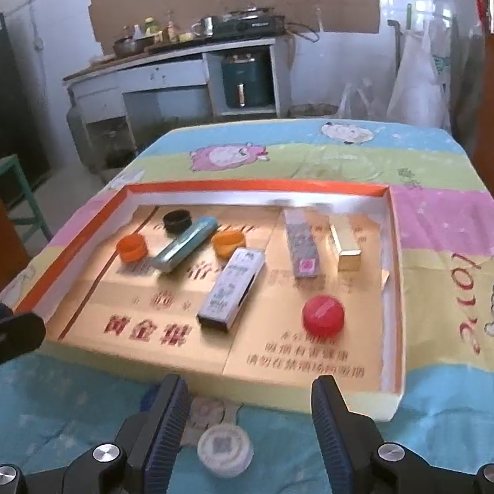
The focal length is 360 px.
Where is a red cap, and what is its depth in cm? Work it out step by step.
Pixel: (322, 314)
Edges: (323, 295), (323, 341)
Size in the image = 341 − 295 = 46 px
True size ≈ 3.2 cm
Distance from the camera = focal length × true size / size in the image = 360 × 3.2 / 46 = 25.0 cm
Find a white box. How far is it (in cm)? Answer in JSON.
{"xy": [230, 291], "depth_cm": 26.8}
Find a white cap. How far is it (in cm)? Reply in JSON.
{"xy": [226, 450], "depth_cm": 18.2}
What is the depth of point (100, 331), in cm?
27.2
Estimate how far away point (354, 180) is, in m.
0.405
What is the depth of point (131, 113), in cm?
172.2
